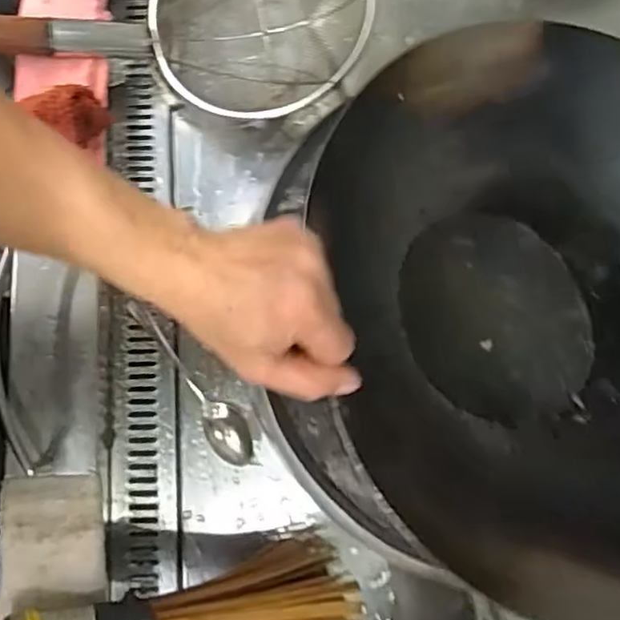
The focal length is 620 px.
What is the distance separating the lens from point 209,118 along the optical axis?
2.254 feet

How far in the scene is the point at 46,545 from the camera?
0.55m

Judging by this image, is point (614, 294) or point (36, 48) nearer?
point (36, 48)

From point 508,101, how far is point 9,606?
1.963 ft

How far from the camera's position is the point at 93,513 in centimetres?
55.7

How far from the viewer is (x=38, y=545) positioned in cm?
54.2

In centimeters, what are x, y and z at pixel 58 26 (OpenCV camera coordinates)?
(-25.4, -28.5, 55.3)

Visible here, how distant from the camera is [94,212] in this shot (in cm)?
33.7

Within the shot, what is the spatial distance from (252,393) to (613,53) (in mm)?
458

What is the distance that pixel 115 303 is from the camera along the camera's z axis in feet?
2.18

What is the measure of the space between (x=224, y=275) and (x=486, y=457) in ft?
0.96

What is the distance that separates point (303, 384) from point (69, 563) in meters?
0.33

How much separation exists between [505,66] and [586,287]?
214 millimetres

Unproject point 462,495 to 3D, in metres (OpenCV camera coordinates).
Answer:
(0.101, 0.124, 0.507)

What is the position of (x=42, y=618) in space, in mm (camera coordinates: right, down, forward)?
(-218, 238, 520)

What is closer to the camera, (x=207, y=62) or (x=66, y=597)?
(x=66, y=597)

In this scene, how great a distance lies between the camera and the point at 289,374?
359 mm

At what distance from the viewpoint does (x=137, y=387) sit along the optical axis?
26.28 inches

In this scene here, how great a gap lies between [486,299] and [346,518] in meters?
0.24

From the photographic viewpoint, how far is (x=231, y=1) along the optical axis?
26.00 inches
